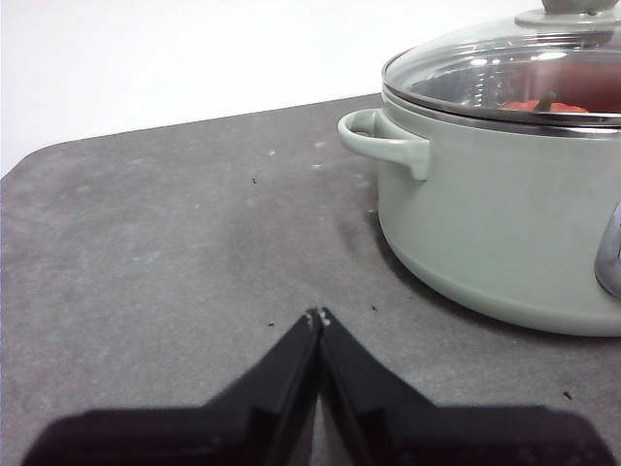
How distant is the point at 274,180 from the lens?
50.3 cm

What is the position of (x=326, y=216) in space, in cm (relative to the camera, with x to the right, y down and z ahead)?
(0.9, -1.7, 42.2)

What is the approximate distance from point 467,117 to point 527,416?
190 millimetres

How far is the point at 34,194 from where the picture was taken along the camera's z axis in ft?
1.77

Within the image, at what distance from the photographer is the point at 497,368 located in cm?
25.5

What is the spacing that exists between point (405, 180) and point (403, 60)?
4.77 inches

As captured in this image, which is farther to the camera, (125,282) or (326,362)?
(125,282)

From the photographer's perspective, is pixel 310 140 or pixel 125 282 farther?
pixel 310 140

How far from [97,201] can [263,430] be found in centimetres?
50.6

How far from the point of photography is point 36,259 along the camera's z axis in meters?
0.41

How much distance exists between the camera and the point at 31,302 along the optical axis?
35.2cm

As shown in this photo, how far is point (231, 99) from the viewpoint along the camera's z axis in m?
0.73

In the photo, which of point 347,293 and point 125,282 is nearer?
point 347,293

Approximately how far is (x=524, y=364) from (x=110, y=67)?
2.227ft

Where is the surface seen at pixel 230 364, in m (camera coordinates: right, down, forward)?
(-0.055, 0.082, 0.277)

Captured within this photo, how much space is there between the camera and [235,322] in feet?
1.01

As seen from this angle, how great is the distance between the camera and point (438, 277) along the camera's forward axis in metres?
0.28

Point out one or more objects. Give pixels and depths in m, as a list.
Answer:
- pot [505,223]: 0.227 m
